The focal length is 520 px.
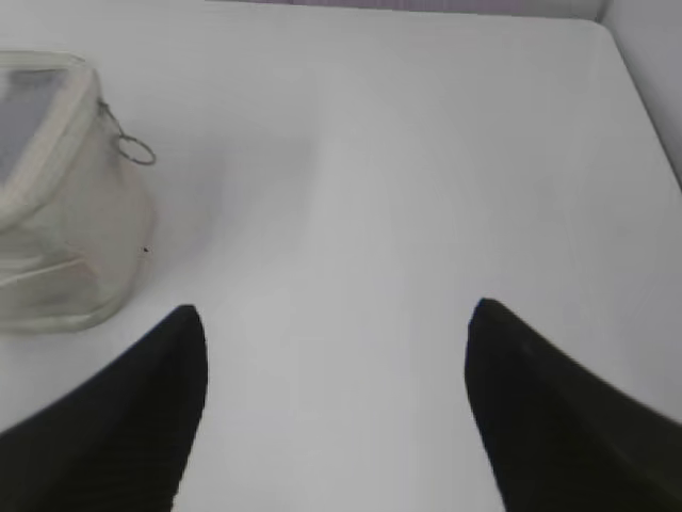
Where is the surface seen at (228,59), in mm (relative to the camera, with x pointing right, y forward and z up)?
(-120, 549, 185)

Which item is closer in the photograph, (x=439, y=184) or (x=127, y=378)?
(x=127, y=378)

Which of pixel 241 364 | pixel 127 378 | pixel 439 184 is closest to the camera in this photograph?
pixel 127 378

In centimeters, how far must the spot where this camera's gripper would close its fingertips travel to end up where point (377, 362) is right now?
26.1

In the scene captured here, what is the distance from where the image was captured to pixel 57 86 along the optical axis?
0.314m

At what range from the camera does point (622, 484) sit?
0.061 metres

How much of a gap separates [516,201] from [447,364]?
162mm

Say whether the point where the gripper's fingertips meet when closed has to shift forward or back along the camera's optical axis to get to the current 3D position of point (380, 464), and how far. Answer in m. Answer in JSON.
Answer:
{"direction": "forward", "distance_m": 0.215}

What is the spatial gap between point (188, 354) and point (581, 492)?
0.074 metres

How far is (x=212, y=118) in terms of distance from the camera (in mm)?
502

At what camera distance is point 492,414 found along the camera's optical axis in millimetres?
106

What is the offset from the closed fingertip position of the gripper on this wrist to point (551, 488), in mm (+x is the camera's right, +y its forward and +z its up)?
(33, -40, -13)

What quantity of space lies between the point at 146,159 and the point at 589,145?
0.404 m

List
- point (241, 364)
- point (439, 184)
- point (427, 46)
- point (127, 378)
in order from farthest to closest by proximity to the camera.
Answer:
1. point (427, 46)
2. point (439, 184)
3. point (241, 364)
4. point (127, 378)

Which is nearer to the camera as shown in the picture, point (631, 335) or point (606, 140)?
point (631, 335)

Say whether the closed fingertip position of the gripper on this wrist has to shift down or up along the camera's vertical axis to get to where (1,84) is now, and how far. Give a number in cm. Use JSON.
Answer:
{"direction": "up", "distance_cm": 11.8}

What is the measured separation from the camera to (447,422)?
1.149 feet

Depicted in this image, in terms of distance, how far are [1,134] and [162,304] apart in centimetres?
15.8

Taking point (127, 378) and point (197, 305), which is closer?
point (127, 378)

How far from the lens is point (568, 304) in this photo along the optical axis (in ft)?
1.303

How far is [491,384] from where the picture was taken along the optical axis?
106 millimetres

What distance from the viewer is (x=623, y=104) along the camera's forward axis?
1.685 ft

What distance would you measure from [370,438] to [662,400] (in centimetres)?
20.1

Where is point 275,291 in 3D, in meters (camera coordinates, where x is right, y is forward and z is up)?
(-0.053, 0.404, -0.043)

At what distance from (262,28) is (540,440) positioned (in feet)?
1.873

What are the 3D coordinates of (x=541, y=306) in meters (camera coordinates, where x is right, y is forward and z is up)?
(0.150, 0.396, -0.053)

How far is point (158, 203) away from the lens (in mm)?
447
